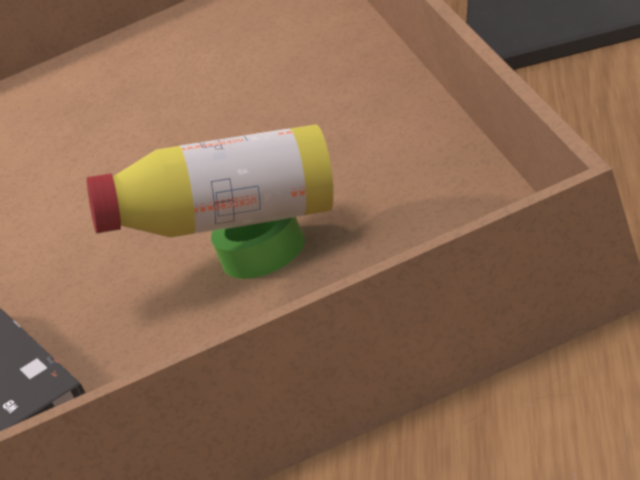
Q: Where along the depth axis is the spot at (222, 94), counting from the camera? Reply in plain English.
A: The spot at (222, 94) is at a depth of 112.6 centimeters.
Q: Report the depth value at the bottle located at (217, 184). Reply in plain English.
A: As far as I can tell, the bottle located at (217, 184) is 88.0 centimeters from the camera.
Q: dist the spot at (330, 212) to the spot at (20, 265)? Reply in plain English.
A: Taking depth into account, the spot at (330, 212) and the spot at (20, 265) are 20.1 centimeters apart.
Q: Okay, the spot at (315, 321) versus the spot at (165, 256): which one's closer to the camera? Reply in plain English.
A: Comparing the spot at (315, 321) and the spot at (165, 256), the smaller distance from the camera belongs to the spot at (315, 321).
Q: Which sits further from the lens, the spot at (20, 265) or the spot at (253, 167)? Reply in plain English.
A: Comparing how far the spot at (253, 167) and the spot at (20, 265) are from the camera, the farther is the spot at (20, 265).
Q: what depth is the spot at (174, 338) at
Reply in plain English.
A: Measured from the camera, the spot at (174, 338) is 89.3 centimeters away.
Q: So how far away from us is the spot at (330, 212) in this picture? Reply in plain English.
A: In camera coordinates, the spot at (330, 212) has a depth of 94.8 centimeters.
